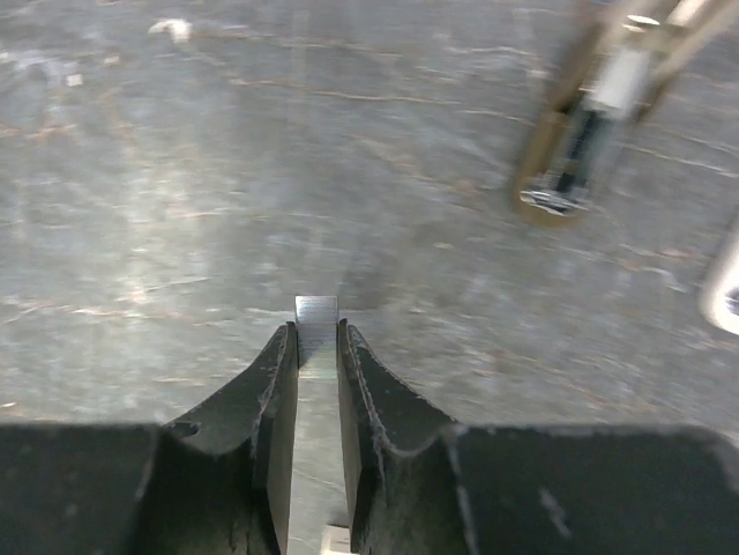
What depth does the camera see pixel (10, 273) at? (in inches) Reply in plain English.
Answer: The camera sees pixel (10, 273) at a depth of 7.0 inches.
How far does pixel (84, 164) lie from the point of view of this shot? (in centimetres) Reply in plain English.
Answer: Pixel (84, 164) sits 17.5 centimetres from the camera.
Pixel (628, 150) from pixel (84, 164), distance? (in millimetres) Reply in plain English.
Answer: The distance of pixel (628, 150) from pixel (84, 164) is about 199 millimetres.
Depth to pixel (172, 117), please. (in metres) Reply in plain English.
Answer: Pixel (172, 117) appears at a camera distance of 0.174 metres.
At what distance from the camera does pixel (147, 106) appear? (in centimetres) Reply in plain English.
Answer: The estimated depth of pixel (147, 106) from the camera is 17.3 centimetres.
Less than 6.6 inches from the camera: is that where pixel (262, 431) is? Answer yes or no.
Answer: yes
